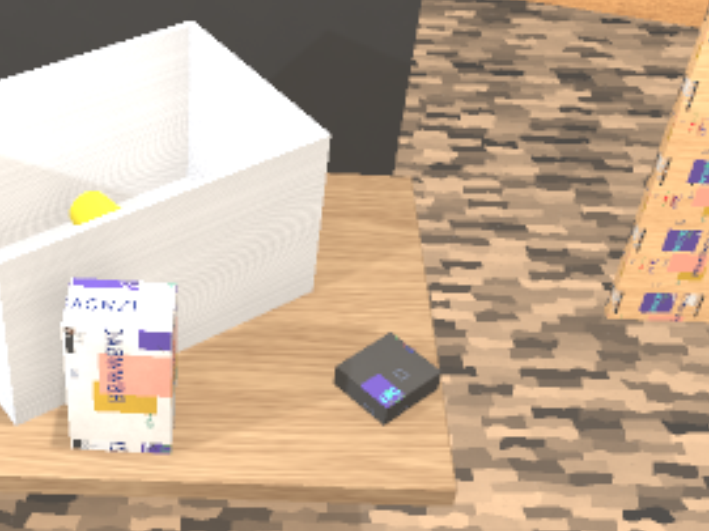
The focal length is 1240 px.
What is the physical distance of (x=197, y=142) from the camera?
1504 mm

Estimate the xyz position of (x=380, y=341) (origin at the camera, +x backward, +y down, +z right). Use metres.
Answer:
(-1.337, 0.082, 0.028)

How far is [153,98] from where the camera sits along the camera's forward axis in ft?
4.732

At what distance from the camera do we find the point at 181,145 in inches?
59.78

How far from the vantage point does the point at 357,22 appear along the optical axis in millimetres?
1675

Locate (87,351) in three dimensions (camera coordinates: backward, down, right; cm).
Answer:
(-112.4, 7.9, -24.6)

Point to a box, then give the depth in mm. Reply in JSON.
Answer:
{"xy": [388, 377], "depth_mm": 1297}

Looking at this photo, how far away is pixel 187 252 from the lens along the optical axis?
48.99 inches

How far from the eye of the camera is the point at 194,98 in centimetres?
146.8

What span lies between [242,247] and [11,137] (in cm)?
28.7

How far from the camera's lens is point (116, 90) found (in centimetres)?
139.9

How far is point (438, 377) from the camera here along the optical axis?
1.315m
